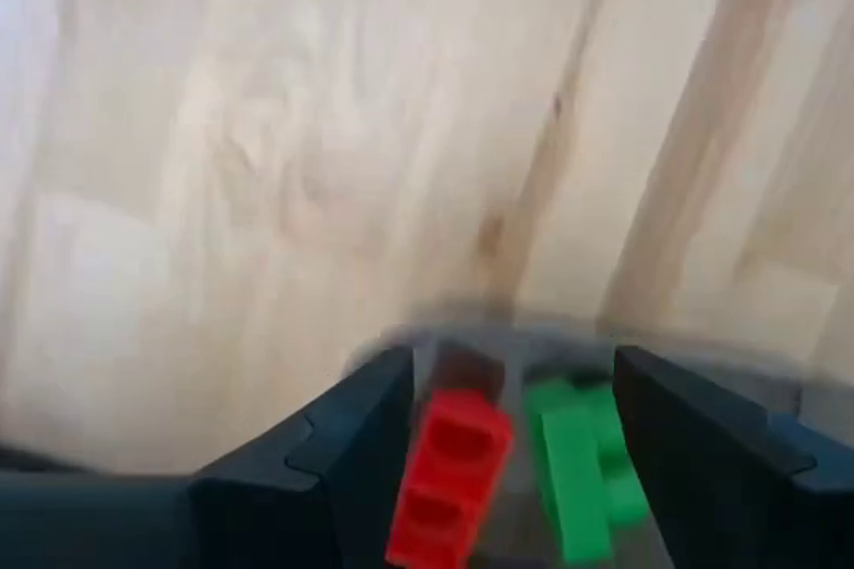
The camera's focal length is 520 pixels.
The TCP must translate sideways to align with the small red two-stud plastic brick, by 1.0 cm to the left.
The fingertips would come level with the small red two-stud plastic brick after a forward move of 6.4 cm.
